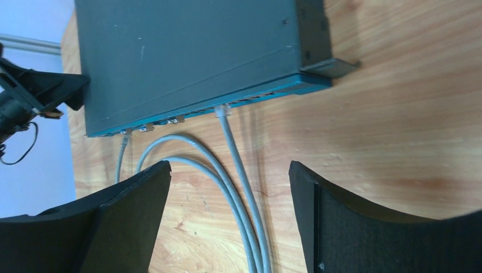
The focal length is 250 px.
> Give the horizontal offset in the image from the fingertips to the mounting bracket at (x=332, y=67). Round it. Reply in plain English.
The side-to-side move that centers the gripper on the mounting bracket at (x=332, y=67) is 2 in to the right.
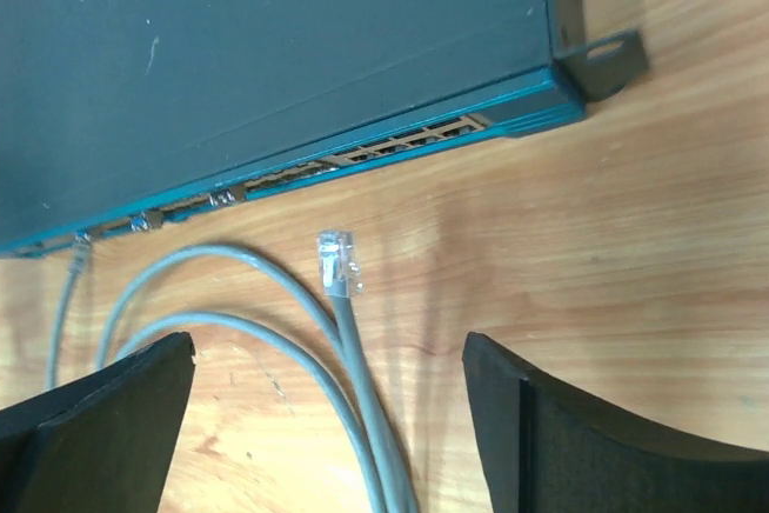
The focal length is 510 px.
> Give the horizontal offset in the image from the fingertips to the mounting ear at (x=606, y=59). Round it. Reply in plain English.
The side-to-side move that centers the gripper on the mounting ear at (x=606, y=59) is 3 in to the right.
